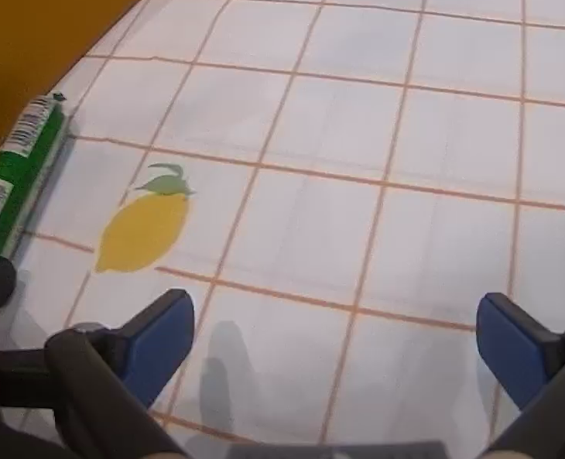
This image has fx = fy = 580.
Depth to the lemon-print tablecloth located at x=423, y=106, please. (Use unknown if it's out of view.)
217 millimetres.
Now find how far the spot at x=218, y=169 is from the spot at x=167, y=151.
24 millimetres.
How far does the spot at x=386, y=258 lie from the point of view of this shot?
187 millimetres.
